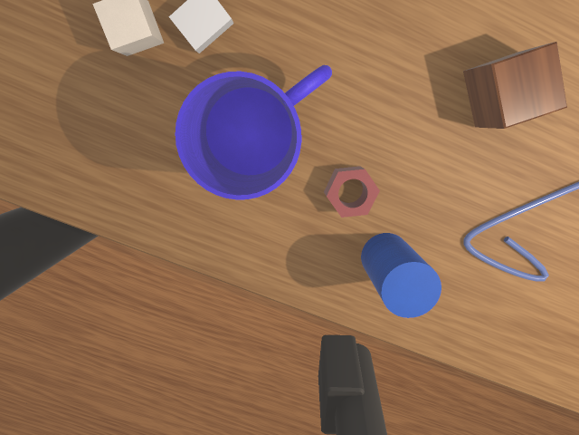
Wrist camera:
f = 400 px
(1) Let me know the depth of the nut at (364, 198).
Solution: 13 inches
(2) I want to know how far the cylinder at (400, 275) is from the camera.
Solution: 11 inches
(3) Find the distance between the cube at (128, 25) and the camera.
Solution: 11 inches
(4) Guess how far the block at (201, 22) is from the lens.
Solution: 12 inches
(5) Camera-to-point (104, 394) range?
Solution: 49 inches
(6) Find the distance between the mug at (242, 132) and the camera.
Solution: 13 inches
